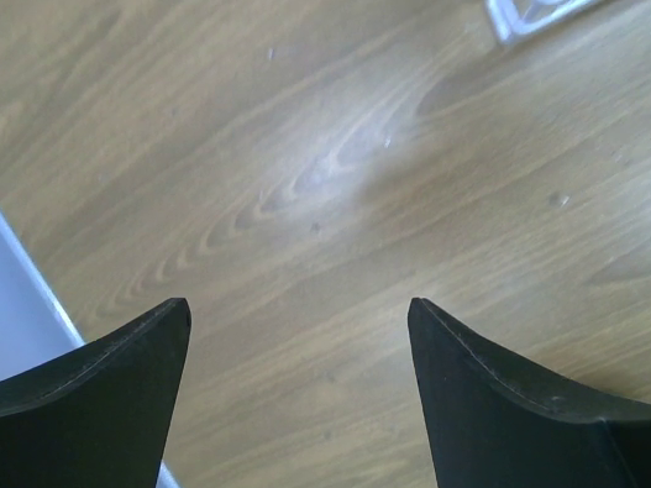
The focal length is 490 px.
> what depth is the spot at [27, 78] at
Give it in cm. Digits only.
34.9
> Depth check: is the spot at [222, 53] in front of the spot at [442, 372] from the camera's point of view? Return a boolean.
false
> The spot at [302, 352] — depth in cm? Digits only.
35.4
> how far between the spot at [222, 53] and the spot at [204, 244]
Give it in cm. Digits only.
13.1
> Range to the spot at [204, 244] in cm? Digits only.
35.0
> I need the actual distance from the spot at [598, 325] to the spot at [302, 352], not the on-screen one. Give it in cm. Digits only.
19.8
> Estimate the true distance between the spot at [442, 372] and the spot at [27, 78]. Give it in cm. Digits only.
37.3
> Camera distance of the spot at [598, 325] in cm? Digits only.
30.8
